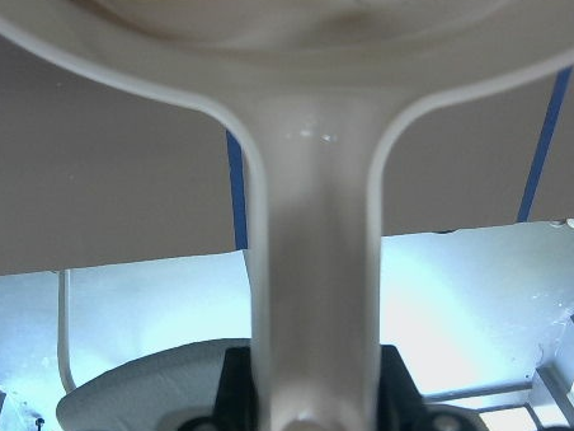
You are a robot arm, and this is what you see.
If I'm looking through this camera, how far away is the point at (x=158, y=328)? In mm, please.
Looks like 1677 millimetres.

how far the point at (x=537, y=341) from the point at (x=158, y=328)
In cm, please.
Straight line: 124.1 centimetres.

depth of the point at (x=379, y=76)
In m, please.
Maybe 0.168 metres.

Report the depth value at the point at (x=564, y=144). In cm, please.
About 46.4 centimetres from the camera.

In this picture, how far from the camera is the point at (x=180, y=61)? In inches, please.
Looks like 6.8 inches.

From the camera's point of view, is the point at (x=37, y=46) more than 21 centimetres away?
no

